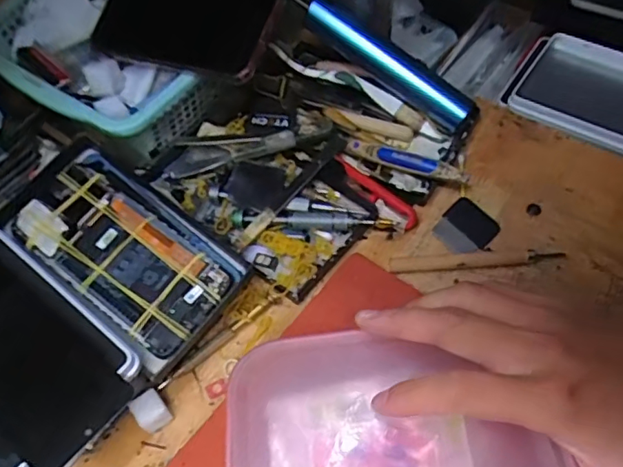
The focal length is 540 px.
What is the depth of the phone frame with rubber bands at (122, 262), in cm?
36.2
